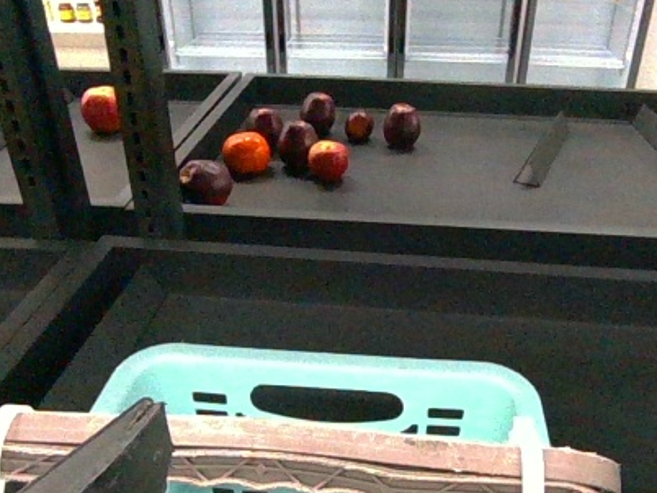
direct distance point column 128, row 0–point column 195, row 167 (cm)	39.7
camera range to point column 18, row 146 (cm)	84.1
point column 123, row 131 distance from viewpoint (cm)	80.6
depth reading for point column 587, row 466 (cm)	23.8
depth to point column 461, row 376 (cm)	43.4
depth to point column 339, row 386 (cm)	44.9
point column 128, row 0 depth (from camera) (cm)	72.1
